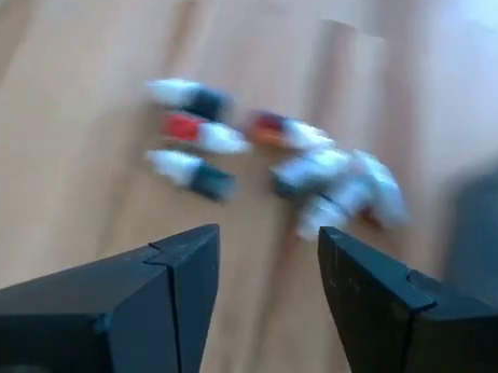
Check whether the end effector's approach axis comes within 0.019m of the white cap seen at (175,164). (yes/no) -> No
